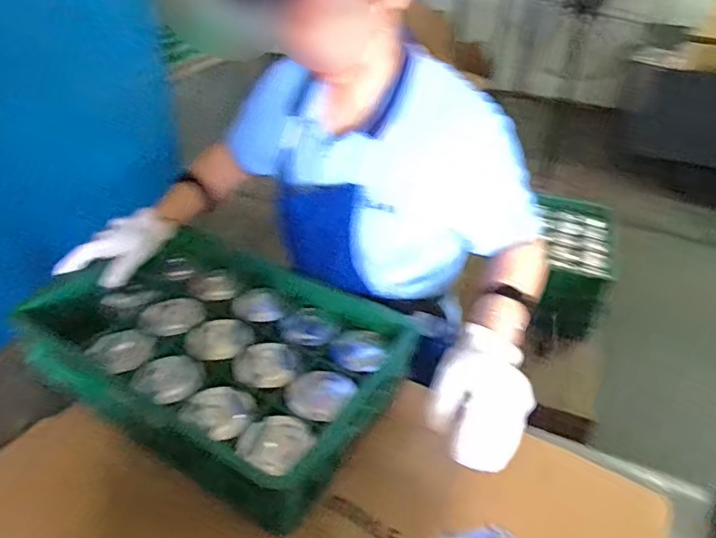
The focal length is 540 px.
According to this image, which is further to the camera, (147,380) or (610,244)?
(610,244)

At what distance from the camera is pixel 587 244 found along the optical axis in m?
1.954

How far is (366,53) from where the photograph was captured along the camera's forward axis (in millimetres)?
714

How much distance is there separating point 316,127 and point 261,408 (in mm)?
403

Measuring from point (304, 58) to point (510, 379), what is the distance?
48.5cm

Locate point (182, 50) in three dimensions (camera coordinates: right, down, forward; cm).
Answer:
(-55.9, -69.6, 171.8)

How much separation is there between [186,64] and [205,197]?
3.836 ft

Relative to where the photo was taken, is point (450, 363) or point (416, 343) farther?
point (416, 343)

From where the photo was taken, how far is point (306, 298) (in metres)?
0.880

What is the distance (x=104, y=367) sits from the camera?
76.0 centimetres

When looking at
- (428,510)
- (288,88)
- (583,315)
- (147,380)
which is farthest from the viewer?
(583,315)

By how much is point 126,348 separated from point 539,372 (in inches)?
55.70

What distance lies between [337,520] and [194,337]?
0.327 meters

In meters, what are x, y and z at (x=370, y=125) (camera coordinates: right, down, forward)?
(0.017, -0.202, 0.756)

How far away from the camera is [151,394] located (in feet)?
2.323

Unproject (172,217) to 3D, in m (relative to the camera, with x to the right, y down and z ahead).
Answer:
(-0.313, -0.087, 0.912)

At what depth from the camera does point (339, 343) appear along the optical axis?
0.820 m

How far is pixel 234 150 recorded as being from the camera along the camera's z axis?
96.3 cm

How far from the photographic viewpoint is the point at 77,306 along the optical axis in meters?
0.839

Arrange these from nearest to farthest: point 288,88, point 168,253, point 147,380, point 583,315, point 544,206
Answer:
point 147,380 → point 288,88 → point 168,253 → point 583,315 → point 544,206

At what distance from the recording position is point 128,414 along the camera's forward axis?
27.92 inches

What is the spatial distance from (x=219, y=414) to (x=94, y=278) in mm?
350

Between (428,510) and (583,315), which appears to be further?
(583,315)
